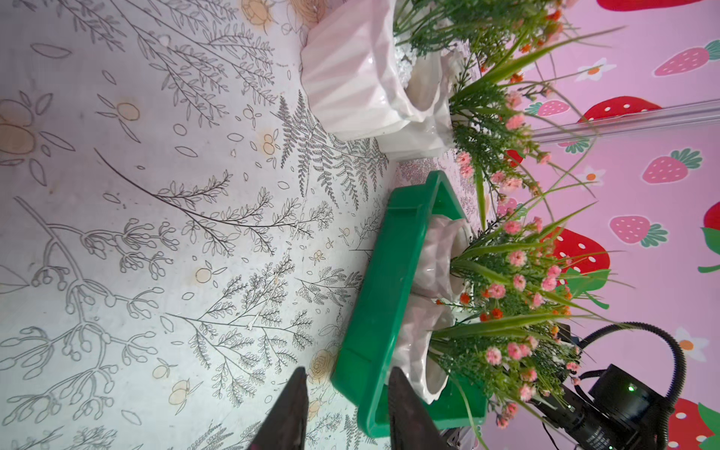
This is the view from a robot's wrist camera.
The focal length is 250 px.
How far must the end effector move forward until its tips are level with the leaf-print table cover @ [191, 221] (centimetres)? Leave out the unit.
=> 7.4
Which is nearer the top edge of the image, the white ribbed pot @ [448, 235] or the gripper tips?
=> the white ribbed pot @ [448, 235]
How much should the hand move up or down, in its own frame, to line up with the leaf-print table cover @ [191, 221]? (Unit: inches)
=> 1.0 up
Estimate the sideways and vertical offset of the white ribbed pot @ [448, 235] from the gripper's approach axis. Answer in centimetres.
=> 9.9 right; 3.2 down
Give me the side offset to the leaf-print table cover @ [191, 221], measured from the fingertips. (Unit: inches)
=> 3.8 left
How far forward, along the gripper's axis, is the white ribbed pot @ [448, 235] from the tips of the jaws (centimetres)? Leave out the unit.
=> 16.8
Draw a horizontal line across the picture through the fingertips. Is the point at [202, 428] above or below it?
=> below
